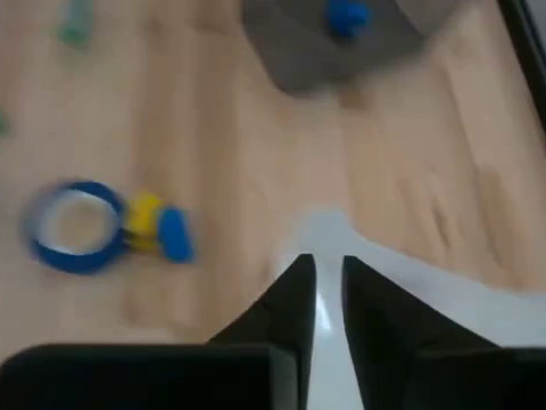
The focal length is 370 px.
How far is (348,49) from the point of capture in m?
0.365

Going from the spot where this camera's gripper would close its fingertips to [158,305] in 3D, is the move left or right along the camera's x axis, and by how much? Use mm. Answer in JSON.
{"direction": "left", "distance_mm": 96}

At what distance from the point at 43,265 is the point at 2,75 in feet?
0.533

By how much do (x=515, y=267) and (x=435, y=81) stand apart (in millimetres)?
196

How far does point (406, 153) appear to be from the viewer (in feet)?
1.099

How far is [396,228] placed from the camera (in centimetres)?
30.7

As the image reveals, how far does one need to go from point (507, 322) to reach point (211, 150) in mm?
271

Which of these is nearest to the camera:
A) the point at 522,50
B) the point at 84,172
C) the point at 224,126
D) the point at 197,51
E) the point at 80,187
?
the point at 80,187

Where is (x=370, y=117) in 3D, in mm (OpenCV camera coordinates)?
(92, -82, 343)

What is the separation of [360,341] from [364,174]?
25.3 cm

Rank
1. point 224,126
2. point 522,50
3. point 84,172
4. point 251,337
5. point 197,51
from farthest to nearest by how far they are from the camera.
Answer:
point 522,50
point 197,51
point 224,126
point 84,172
point 251,337

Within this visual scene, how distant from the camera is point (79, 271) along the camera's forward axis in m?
0.247

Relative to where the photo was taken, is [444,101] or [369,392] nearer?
[369,392]

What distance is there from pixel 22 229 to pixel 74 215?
0.034 meters

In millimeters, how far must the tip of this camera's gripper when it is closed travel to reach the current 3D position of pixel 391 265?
201

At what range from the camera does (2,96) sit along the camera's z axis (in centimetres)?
29.9

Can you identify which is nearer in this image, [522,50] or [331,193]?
[331,193]

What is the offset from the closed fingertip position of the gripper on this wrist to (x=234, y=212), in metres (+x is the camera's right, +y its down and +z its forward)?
(-0.046, -0.013, 0.184)

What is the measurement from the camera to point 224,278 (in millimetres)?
273

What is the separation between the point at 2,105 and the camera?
0.297 meters

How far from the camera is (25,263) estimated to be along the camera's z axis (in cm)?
25.9

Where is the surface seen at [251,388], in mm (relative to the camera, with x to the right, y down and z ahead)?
(-2, 18, 35)

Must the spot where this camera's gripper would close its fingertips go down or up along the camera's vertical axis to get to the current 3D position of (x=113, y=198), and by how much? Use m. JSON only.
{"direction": "up", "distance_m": 0.023}

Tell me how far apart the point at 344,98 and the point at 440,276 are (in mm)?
181

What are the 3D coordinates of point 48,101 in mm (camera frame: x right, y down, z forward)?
(-178, -82, 303)

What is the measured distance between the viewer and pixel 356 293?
0.081 metres

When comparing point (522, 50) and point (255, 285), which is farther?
point (522, 50)
